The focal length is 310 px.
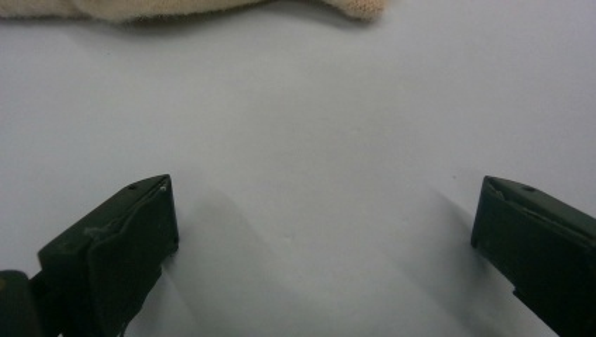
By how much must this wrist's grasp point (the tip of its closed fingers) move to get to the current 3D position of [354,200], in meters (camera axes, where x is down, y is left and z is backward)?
(0.004, -0.011, 0.009)

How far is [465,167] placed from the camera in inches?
4.31

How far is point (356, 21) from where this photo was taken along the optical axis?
14.5 cm

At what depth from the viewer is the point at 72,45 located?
138 mm

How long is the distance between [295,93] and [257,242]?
62 millimetres

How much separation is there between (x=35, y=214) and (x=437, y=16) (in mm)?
186

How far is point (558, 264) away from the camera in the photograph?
59mm

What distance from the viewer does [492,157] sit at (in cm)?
11.1

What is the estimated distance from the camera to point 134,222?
0.064 m

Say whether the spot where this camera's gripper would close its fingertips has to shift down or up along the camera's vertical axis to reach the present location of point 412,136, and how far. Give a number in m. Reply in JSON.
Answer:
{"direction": "up", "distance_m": 0.018}

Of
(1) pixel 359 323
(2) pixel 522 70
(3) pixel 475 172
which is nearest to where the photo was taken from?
(1) pixel 359 323

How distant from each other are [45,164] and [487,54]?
0.608ft

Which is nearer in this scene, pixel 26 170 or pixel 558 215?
pixel 558 215

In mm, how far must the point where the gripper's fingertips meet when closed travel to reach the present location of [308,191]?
9

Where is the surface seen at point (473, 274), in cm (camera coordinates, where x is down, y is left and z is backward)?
(3.3, -5.4, -9.3)

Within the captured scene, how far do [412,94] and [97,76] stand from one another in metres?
0.132

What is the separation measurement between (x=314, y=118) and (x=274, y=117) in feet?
0.050

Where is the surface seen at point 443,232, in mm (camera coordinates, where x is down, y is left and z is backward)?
(21, -47, -99)

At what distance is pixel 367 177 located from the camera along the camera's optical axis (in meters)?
0.107

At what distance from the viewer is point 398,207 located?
0.102 meters

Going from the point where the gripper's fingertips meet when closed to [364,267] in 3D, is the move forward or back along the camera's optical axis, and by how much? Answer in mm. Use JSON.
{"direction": "back", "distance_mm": 19}

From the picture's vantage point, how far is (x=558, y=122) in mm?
120

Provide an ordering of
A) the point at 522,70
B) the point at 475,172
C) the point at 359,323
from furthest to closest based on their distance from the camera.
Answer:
1. the point at 522,70
2. the point at 475,172
3. the point at 359,323

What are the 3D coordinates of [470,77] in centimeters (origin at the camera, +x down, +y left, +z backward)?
(-3.9, -7.4, -13.0)

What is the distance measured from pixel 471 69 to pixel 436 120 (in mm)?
35

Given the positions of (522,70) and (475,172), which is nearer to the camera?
(475,172)
